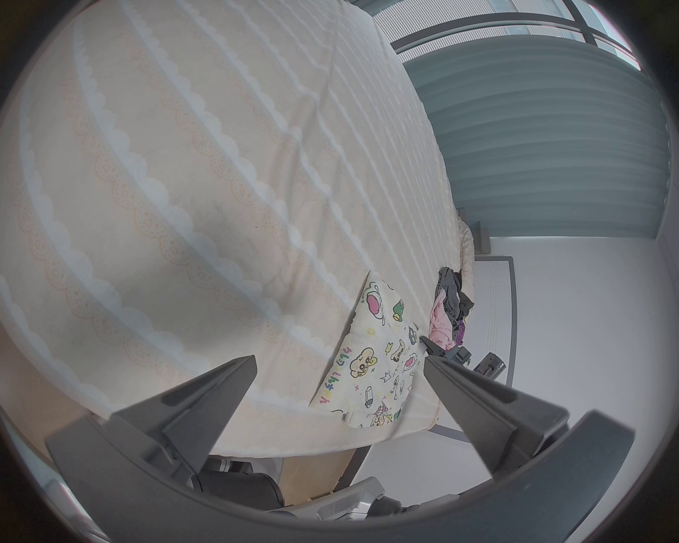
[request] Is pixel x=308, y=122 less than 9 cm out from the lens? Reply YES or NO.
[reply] NO
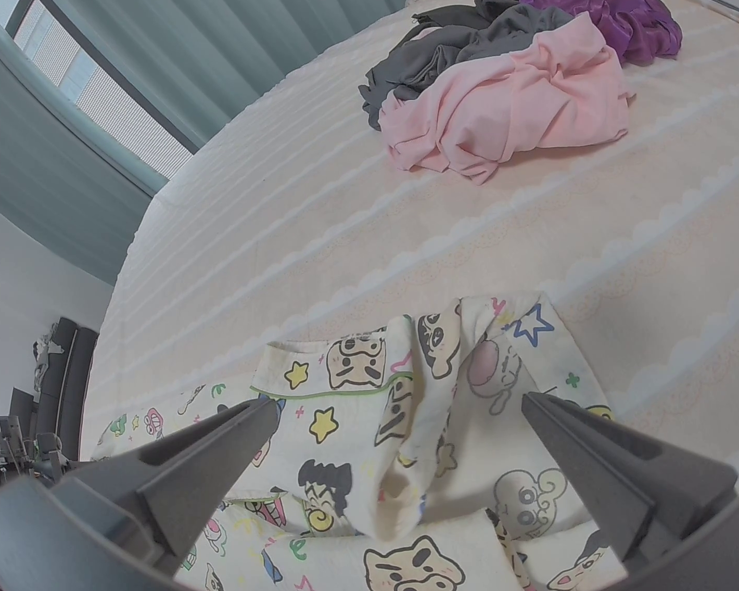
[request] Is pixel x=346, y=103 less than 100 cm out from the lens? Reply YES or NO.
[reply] YES
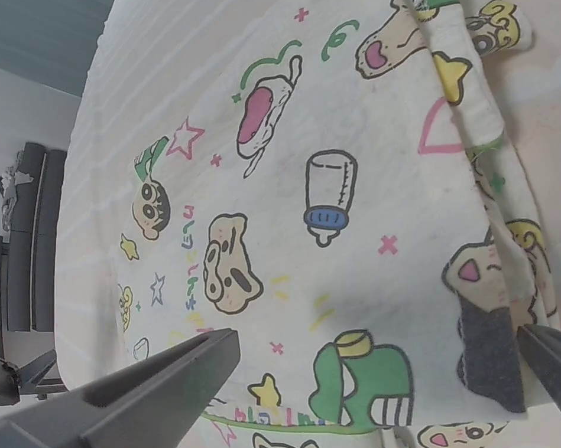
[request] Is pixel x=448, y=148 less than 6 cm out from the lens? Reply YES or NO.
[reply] NO
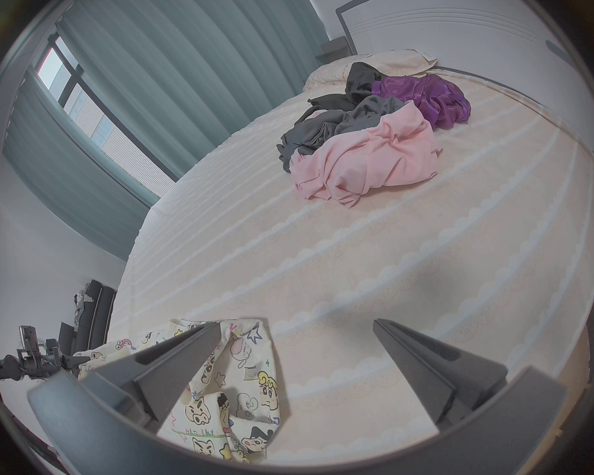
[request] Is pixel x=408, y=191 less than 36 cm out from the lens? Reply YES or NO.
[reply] YES
